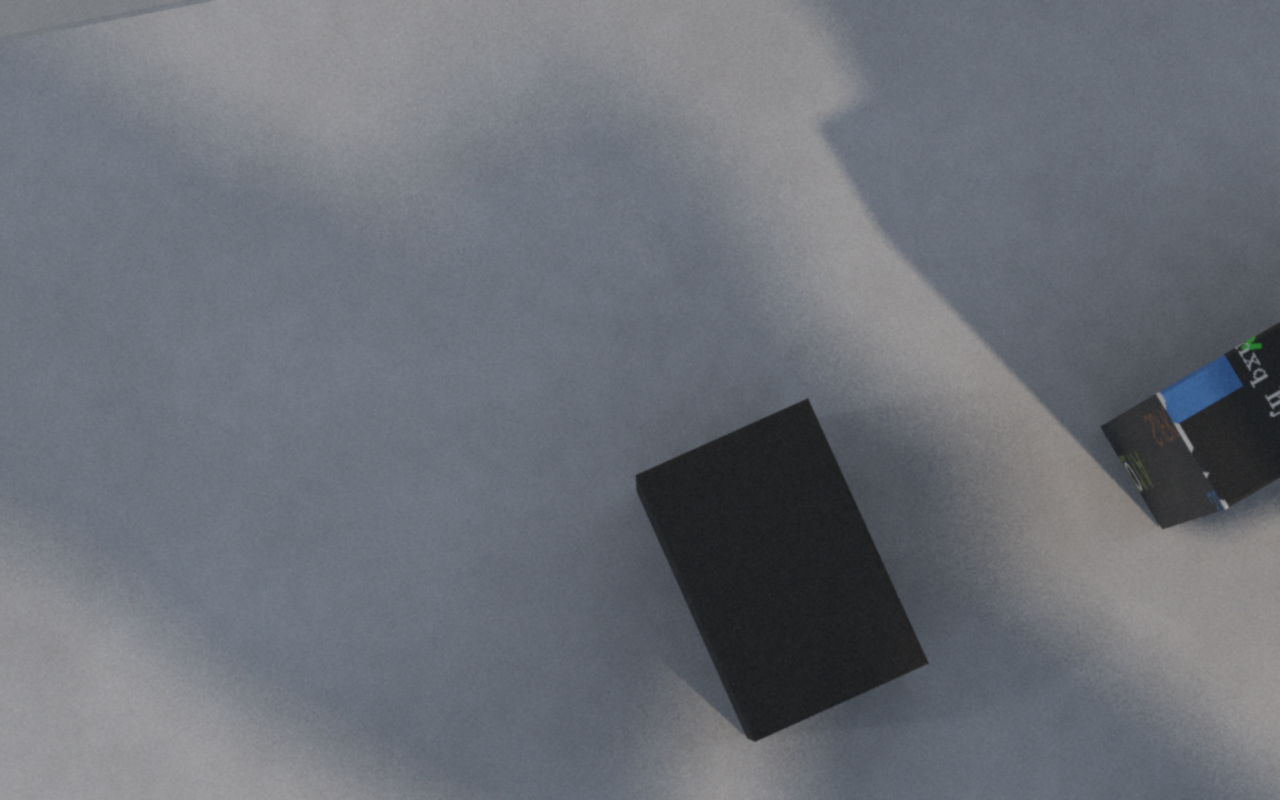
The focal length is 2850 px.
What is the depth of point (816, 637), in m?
0.609
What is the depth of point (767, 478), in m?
0.612
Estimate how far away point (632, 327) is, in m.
0.668
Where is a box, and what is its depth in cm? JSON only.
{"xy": [779, 571], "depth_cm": 61.0}
